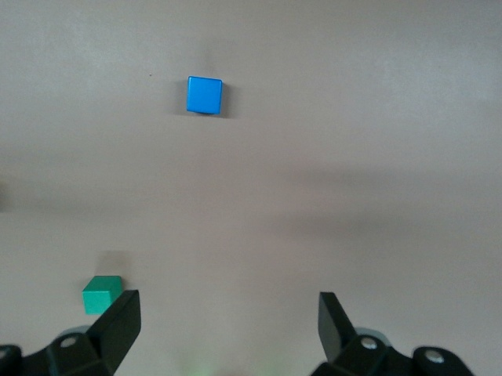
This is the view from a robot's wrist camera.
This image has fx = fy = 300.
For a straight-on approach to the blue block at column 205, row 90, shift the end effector 6 cm to the left and 17 cm up.
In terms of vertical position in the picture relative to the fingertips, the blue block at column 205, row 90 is further up.
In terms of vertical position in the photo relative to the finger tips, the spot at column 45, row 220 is further up.
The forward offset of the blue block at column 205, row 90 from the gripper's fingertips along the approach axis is 30 cm.
